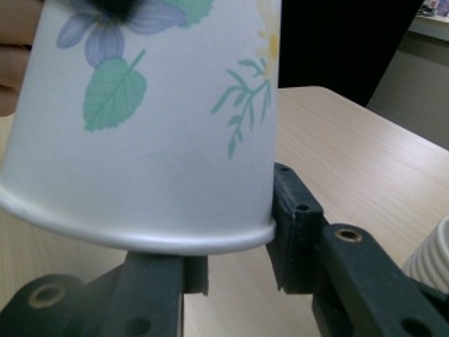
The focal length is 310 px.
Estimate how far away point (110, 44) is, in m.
0.066
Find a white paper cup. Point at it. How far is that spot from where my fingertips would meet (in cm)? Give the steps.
Where the fingertips would meet: pixel (231, 186), depth ≈ 11.2 cm
White paper cup: pixel (136, 172), depth ≈ 6.6 cm
Forward = object depth − fingertip depth = 6.6 − 11.2 = -4.6 cm
Right of the fingertips ≈ -2.4 cm
Down from the fingertips ≈ -0.6 cm
Distance = √(forward² + right² + down²) = √((-4.6)² + (-2.4)² + (-0.6)²) = 5.2 cm
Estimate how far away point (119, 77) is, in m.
0.066
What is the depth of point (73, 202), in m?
0.067
